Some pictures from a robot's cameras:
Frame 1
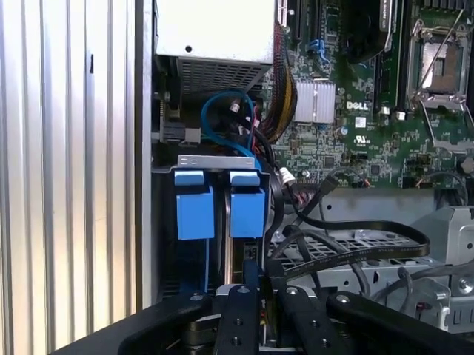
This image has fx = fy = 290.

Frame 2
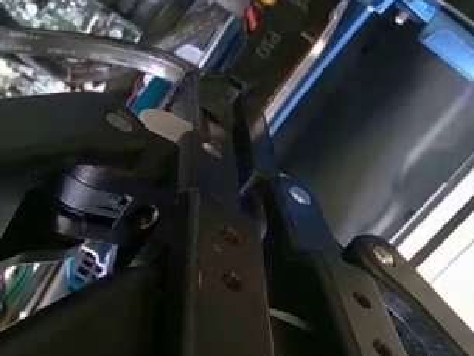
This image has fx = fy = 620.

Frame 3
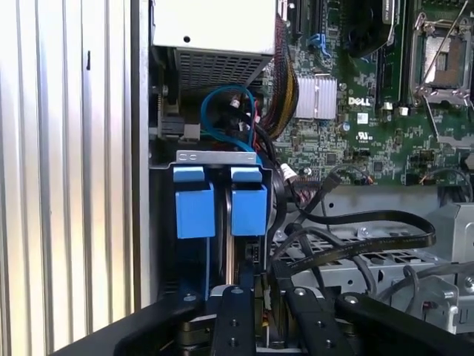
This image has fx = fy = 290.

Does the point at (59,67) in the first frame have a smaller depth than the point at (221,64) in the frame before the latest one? no
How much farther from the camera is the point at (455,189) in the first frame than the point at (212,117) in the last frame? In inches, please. 4.7 inches
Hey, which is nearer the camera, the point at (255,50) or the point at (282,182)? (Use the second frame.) the point at (282,182)
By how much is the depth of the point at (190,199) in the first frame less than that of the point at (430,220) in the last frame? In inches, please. 4.7 inches
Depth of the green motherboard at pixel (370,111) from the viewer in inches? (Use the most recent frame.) 12.6 inches
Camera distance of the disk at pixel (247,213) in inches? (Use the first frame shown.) 6.7 inches
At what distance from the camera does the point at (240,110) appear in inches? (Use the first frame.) 9.1 inches
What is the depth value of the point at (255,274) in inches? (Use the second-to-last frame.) 3.4 inches
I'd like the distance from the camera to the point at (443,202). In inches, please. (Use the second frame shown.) 6.1 inches
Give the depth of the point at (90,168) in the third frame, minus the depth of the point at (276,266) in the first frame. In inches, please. 5.7 inches
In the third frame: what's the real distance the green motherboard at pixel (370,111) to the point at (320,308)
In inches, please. 10.9 inches
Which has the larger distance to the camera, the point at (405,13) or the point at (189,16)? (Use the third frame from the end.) the point at (405,13)
